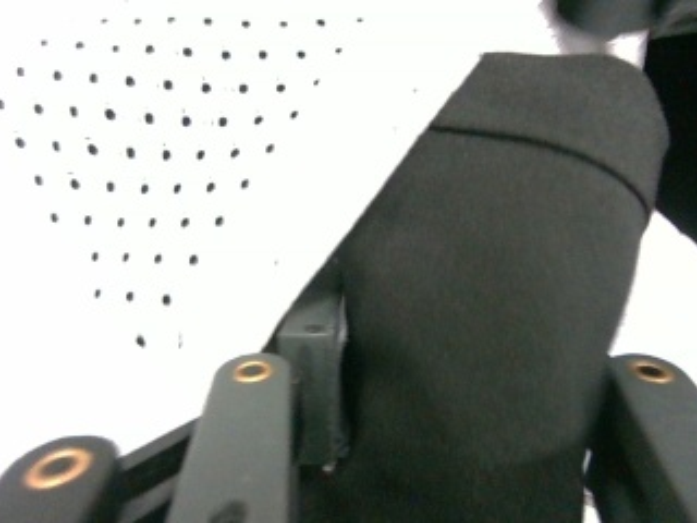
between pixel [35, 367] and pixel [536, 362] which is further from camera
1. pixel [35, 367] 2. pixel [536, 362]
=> 1.
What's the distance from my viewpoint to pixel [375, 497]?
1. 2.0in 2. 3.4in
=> 2.
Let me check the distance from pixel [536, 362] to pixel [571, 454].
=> 0.6in
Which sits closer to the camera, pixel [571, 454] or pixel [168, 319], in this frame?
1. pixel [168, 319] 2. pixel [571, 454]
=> 2.
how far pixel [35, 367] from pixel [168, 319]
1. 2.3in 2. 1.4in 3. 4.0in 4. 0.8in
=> 2.
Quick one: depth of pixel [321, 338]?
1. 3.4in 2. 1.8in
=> 1.
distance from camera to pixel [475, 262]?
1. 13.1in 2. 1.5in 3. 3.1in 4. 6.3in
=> 3.
